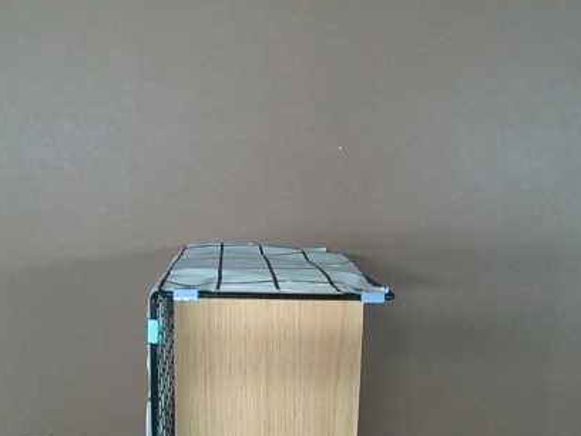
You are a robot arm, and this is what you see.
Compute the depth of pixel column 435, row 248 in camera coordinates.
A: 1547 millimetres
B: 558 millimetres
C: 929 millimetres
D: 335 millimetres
B

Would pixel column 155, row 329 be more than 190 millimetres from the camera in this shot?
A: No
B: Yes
B

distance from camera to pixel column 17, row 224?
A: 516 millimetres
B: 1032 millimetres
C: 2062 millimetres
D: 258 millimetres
A

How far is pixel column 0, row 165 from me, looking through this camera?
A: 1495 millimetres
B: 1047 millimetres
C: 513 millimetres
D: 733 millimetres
C

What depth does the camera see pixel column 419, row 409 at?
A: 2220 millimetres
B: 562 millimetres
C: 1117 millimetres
B

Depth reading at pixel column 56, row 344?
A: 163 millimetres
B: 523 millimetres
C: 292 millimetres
B

